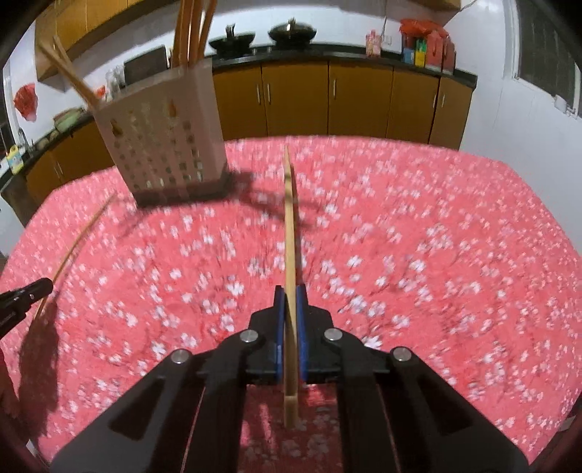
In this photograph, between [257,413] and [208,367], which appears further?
[257,413]

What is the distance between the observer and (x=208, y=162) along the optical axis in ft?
0.672

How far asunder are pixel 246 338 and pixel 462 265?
192mm

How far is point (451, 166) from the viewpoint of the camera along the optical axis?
0.948 ft

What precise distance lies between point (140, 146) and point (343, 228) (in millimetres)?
219

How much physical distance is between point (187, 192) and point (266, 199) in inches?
3.55

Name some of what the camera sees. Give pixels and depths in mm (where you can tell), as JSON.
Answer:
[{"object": "holder", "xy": [163, 142], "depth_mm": 179}, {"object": "white wall", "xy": [527, 119]}]

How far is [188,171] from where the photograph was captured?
0.687ft

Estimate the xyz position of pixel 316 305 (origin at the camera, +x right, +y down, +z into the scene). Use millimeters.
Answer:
(18, 46, 148)

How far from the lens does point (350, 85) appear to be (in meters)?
1.066

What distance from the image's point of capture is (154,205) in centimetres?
23.7

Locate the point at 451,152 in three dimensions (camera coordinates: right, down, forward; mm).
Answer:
(316, -166, 331)

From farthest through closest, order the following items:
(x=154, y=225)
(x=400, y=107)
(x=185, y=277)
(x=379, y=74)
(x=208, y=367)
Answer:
(x=400, y=107) → (x=379, y=74) → (x=154, y=225) → (x=185, y=277) → (x=208, y=367)

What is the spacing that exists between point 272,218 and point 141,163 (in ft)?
0.518

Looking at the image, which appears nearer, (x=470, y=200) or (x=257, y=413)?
(x=257, y=413)

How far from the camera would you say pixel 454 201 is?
0.223 meters

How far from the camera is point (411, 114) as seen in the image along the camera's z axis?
1188mm

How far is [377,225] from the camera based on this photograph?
19.8cm
